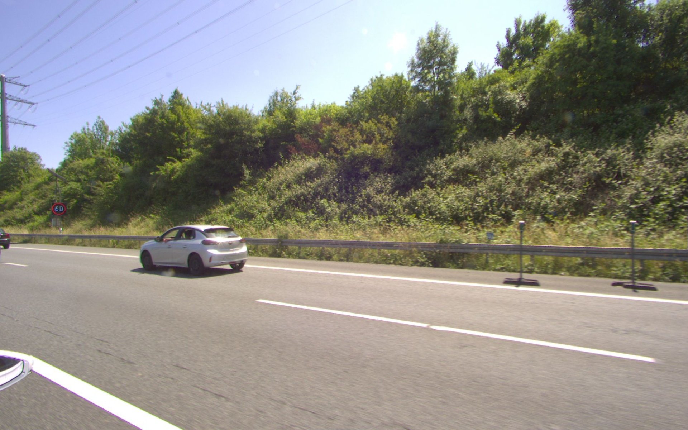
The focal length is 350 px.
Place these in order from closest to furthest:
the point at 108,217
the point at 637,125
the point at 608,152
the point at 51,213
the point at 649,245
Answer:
1. the point at 649,245
2. the point at 608,152
3. the point at 637,125
4. the point at 108,217
5. the point at 51,213

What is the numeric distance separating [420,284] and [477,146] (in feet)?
44.4

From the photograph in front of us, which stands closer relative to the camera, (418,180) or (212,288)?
(212,288)

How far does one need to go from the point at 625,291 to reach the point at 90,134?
6038 centimetres

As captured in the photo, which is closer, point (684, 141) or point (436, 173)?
point (684, 141)

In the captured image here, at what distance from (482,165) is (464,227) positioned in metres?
4.62

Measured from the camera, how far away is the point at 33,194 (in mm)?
47519

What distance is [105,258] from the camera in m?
15.3

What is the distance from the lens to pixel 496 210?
14.9 m

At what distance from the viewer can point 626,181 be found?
44.4 ft

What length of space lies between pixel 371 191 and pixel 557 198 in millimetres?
8456

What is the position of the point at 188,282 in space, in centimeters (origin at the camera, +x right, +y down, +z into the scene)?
(-402, 151, 906)

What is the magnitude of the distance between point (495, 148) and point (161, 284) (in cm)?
1646

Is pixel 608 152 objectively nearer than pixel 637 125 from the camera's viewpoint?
Yes

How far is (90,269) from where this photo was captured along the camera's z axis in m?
11.9

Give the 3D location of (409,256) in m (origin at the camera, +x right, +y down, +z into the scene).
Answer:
(2.41, 1.22, 12.99)

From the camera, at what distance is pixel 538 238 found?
1143 cm

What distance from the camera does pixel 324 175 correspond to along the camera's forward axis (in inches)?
884

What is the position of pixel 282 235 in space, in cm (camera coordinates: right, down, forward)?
(-290, 62, 1637)

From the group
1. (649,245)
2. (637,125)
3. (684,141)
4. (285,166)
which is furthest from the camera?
(285,166)

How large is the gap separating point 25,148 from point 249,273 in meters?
84.0

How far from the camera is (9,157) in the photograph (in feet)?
200

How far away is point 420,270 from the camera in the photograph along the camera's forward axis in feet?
37.0
